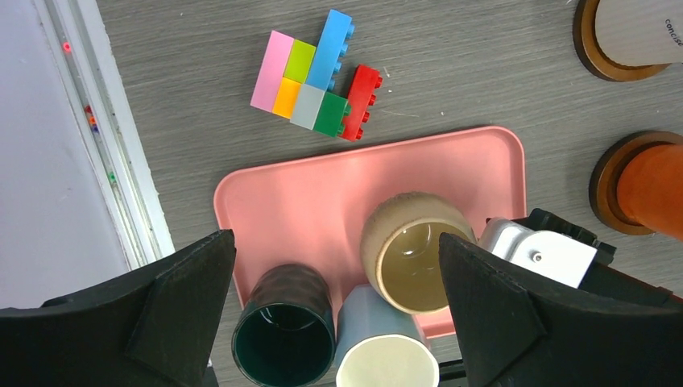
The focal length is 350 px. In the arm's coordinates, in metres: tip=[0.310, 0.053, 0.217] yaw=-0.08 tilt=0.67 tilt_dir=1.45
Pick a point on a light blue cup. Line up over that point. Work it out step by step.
Light blue cup: at (382, 356)
Spot straight below the gripper: (331, 172)
Gap right in the image ≈ 0.039 m
Gap up in the image ≈ -0.131 m
Image right, in the arm's axes = (cos(yaw), sin(yaw)) = (cos(-0.08), sin(-0.08)) = (0.997, -0.080)
Image up, in the arm's axes = (-sin(yaw), cos(yaw)) = (0.080, 0.997)
Move = gap right * image right + gap up * image up = 0.039 * (0.997, -0.080) + (-0.131) * (0.080, 0.997) = (0.028, -0.134) m
Target = tip + move = (0.310, 0.053) + (0.028, -0.134) = (0.338, -0.081) m
Length of the move = sqrt(0.028^2 + (-0.134)^2) = 0.137 m
Already lined up (within 0.02 m)? 0.137 >= 0.02, so no
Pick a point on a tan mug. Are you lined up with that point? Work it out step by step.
Tan mug: at (406, 225)
Spot straight below the gripper: (331, 172)
Gap right in the image ≈ 0.057 m
Gap up in the image ≈ -0.031 m
Image right, in the arm's axes = (cos(yaw), sin(yaw)) = (cos(-0.08), sin(-0.08)) = (0.997, -0.080)
Image up, in the arm's axes = (-sin(yaw), cos(yaw)) = (0.080, 0.997)
Move = gap right * image right + gap up * image up = 0.057 * (0.997, -0.080) + (-0.031) * (0.080, 0.997) = (0.054, -0.035) m
Target = tip + move = (0.310, 0.053) + (0.054, -0.035) = (0.364, 0.018) m
Length of the move = sqrt(0.054^2 + (-0.035)^2) = 0.064 m
Lined up (within 0.02 m)? 0.064 >= 0.02, so no
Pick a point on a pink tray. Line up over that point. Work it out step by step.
Pink tray: at (295, 205)
Spot straight below the gripper: (331, 172)
Gap right in the image ≈ -0.037 m
Gap up in the image ≈ -0.035 m
Image right, in the arm's axes = (cos(yaw), sin(yaw)) = (cos(-0.08), sin(-0.08)) = (0.997, -0.080)
Image up, in the arm's axes = (-sin(yaw), cos(yaw)) = (0.080, 0.997)
Move = gap right * image right + gap up * image up = -0.037 * (0.997, -0.080) + (-0.035) * (0.080, 0.997) = (-0.040, -0.032) m
Target = tip + move = (0.310, 0.053) + (-0.040, -0.032) = (0.270, 0.021) m
Length of the move = sqrt((-0.040)^2 + (-0.032)^2) = 0.051 m
Already lined up (within 0.02 m)? 0.051 >= 0.02, so no
